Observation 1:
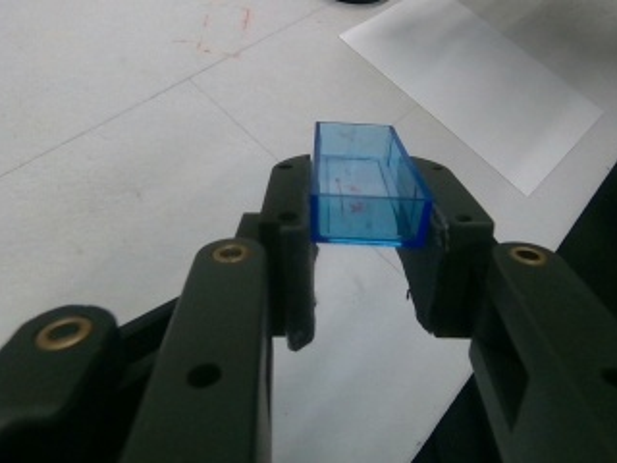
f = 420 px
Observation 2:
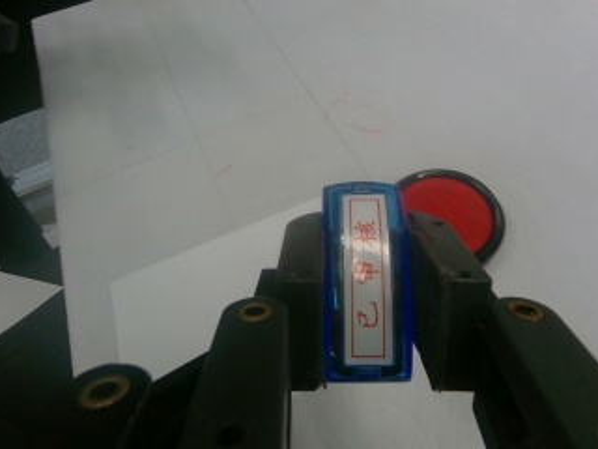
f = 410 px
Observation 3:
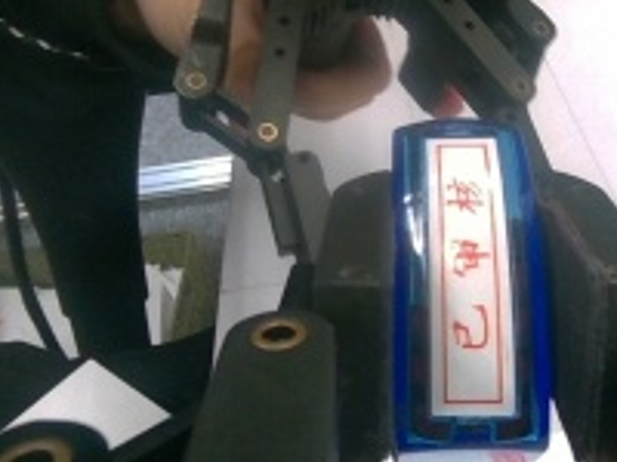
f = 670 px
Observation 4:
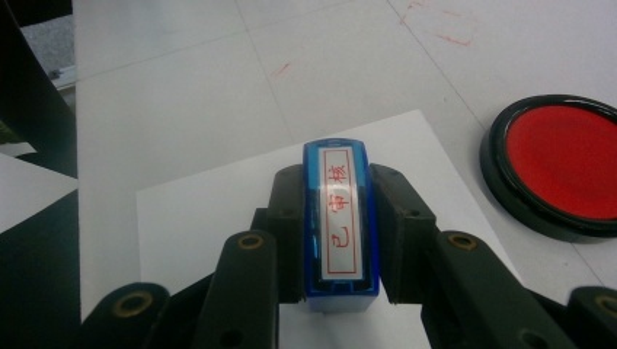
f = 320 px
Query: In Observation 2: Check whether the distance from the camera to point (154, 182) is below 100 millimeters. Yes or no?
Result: No
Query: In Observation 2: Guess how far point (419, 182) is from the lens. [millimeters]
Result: Roughly 238 millimeters
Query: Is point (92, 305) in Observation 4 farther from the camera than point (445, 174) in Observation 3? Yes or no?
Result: Yes
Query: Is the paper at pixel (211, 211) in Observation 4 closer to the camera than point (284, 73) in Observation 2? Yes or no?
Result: Yes
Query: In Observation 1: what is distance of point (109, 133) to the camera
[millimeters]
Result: Roughly 198 millimeters
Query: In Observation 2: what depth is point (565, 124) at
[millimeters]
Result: Roughly 259 millimeters
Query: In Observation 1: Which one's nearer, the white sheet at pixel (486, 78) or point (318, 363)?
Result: Point (318, 363)
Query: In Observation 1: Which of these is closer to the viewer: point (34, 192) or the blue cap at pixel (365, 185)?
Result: The blue cap at pixel (365, 185)
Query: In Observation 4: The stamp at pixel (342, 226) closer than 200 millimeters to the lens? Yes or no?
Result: Yes
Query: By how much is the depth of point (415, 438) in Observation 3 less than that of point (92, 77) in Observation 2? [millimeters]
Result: 284 millimeters
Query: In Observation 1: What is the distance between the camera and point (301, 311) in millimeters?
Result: Roughly 89 millimeters
